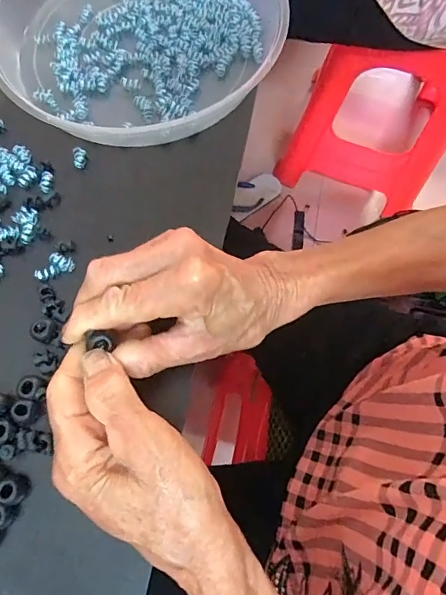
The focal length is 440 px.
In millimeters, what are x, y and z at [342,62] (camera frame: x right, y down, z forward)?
(227, -449, 820)

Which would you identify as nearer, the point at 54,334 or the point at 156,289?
the point at 156,289

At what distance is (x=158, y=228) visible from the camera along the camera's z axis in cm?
34.6

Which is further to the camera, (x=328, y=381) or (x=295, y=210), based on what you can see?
(x=295, y=210)

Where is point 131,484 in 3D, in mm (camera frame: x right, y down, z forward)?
(-41, 83, 200)

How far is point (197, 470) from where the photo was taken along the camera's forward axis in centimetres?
20.9

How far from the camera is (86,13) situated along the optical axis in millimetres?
359

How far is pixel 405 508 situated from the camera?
0.26 metres

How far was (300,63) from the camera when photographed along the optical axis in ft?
4.07

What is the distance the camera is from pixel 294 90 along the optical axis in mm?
1316

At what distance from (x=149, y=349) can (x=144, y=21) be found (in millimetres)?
291

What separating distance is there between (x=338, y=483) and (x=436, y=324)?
0.826 feet

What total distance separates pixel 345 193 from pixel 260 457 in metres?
0.83

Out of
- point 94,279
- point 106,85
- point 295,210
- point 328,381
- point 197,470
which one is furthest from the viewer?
point 295,210

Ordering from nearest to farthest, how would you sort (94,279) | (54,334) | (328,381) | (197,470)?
1. (197,470)
2. (94,279)
3. (54,334)
4. (328,381)

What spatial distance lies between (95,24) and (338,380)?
17.40 inches

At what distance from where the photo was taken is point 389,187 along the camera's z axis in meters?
1.06

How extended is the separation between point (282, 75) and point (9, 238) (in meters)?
1.20

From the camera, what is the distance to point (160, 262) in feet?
0.75

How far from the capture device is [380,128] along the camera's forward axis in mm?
1326

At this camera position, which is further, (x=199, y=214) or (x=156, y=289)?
(x=199, y=214)

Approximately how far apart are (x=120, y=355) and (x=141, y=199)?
0.511 feet

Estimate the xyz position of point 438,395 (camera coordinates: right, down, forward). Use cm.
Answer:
(13.8, 6.2, 29.6)
